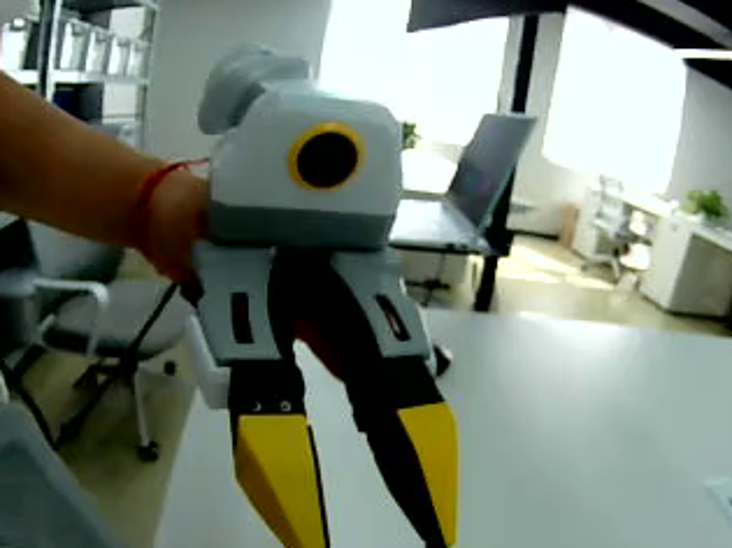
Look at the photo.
- camera depth of the surface at 59,251: 1.304 meters
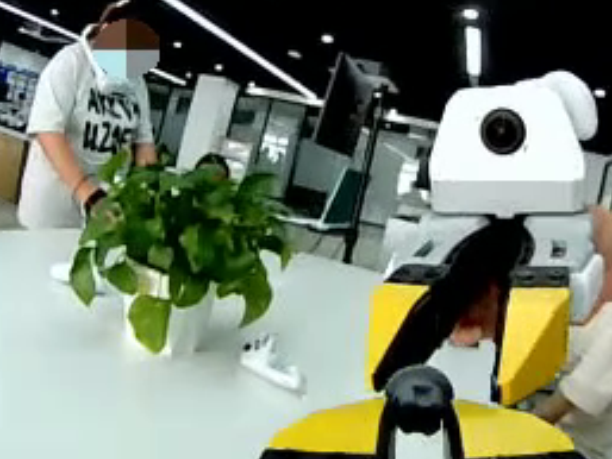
- camera depth of the dark round stopper near 413,395: 0.119 meters
